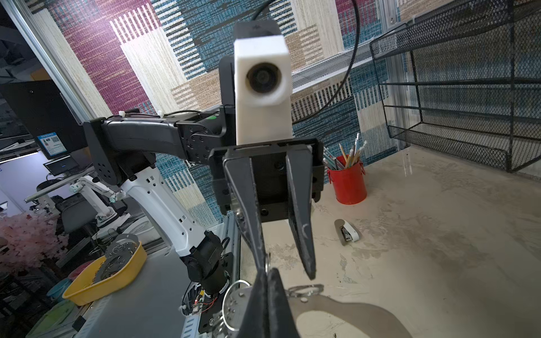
distance camera to the point at (309,91) - 685 millimeters.
estimated 3D distance, the point at (360,301) to the point at (309,91) - 592 millimeters.
the point at (197,177) observed depth - 743 millimeters.
